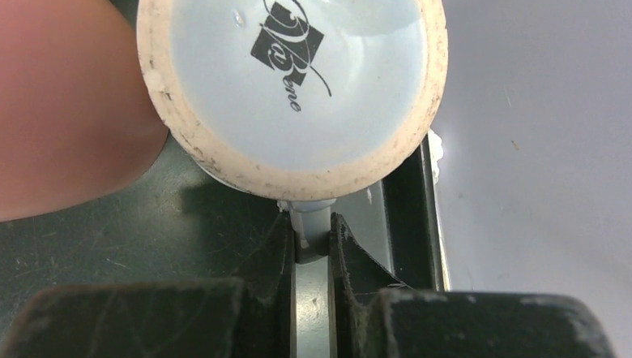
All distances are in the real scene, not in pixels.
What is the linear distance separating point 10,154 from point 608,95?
0.179 meters

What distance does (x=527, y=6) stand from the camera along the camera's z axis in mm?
144

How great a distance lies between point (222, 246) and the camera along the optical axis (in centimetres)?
16.5

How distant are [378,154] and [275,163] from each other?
26mm

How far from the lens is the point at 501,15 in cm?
15.8

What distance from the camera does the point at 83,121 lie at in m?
0.084

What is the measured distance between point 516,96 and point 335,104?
0.387 feet

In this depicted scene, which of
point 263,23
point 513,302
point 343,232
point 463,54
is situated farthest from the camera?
point 463,54

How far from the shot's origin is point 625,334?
6.01 inches

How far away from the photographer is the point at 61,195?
0.098m

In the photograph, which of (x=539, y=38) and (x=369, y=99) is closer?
(x=369, y=99)

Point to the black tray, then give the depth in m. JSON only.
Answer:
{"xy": [129, 238], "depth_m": 0.155}

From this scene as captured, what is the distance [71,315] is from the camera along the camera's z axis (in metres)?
0.033

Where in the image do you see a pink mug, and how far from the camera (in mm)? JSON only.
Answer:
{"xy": [49, 100], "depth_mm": 71}

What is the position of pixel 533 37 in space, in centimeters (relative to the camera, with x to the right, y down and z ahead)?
(9.1, -5.9, 14.6)

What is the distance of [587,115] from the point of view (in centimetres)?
13.8

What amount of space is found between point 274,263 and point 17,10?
71mm

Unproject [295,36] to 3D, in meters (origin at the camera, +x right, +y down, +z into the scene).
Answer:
(-0.005, -0.037, 0.091)

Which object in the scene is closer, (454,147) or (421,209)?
(421,209)
